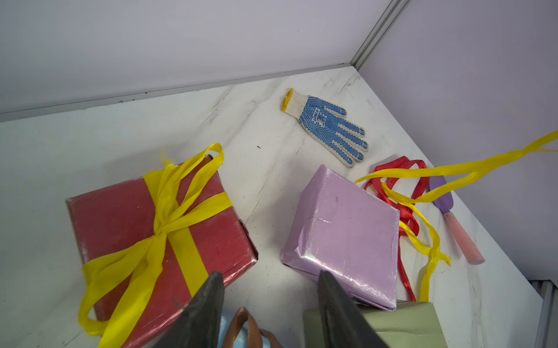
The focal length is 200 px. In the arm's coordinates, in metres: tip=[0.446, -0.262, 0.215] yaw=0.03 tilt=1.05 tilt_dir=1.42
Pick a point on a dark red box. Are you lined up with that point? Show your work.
Dark red box: at (115, 222)
Spot straight below the gripper: (228, 294)
Error right in the image ≈ -0.119 m
Error up in the image ≈ 0.052 m
Image right, in the arm's axes = (cos(yaw), sin(yaw)) = (cos(0.03), sin(0.03)) = (1.000, 0.030)
Image up, in the arm's axes = (-sin(yaw), cos(yaw)) = (-0.030, 1.000)
Move = error right × image right + error up × image up = -0.119 × (1.000, 0.030) + 0.052 × (-0.030, 1.000) = (-0.121, 0.048) m
Goal = tip + move = (0.446, -0.262) + (-0.121, 0.048) = (0.325, -0.214) m
Length of the move = √((-0.121)² + 0.048²) = 0.130 m
Lined up (within 0.02 m)? 0.130 ≥ 0.02, so no
